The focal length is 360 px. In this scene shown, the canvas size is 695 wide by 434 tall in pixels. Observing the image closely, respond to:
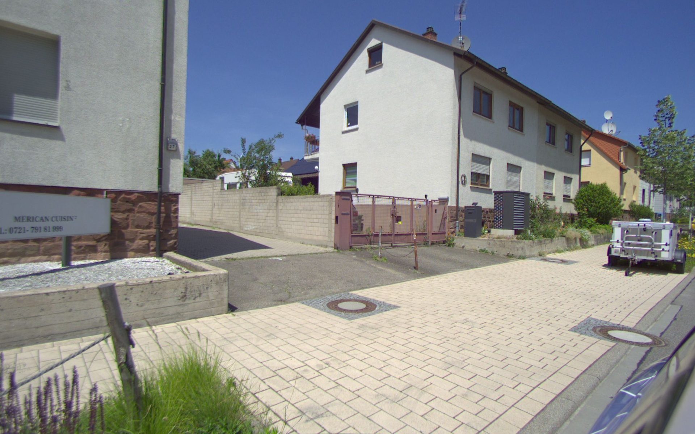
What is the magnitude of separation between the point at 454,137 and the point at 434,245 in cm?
417

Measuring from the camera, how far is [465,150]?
1444 centimetres

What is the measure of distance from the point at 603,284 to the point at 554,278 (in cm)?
91

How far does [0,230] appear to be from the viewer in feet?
14.4

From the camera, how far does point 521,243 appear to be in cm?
1190

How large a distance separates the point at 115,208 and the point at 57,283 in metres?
2.36

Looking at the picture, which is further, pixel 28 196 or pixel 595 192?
pixel 595 192

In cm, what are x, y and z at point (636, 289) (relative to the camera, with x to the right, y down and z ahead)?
(590, 149, 722)

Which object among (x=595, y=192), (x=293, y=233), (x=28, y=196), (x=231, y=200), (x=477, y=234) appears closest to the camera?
(x=28, y=196)

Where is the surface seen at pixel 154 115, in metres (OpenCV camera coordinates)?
(-3.62, -1.80, 6.90)

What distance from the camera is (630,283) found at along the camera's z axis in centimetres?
793

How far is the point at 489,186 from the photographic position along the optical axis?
16.0m

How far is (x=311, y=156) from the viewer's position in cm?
2074

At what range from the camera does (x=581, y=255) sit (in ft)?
41.2

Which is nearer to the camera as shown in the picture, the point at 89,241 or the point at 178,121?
the point at 89,241

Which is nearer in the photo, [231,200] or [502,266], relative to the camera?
[502,266]

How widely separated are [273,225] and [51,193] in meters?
8.19

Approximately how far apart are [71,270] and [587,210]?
69.8 feet

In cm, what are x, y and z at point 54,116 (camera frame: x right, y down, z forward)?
(-490, -157, 609)

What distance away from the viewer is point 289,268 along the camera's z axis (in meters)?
7.76

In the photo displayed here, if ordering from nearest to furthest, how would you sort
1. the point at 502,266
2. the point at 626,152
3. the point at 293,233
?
the point at 502,266 < the point at 293,233 < the point at 626,152

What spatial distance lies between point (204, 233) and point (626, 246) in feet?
45.3

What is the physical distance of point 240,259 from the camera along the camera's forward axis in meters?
7.97
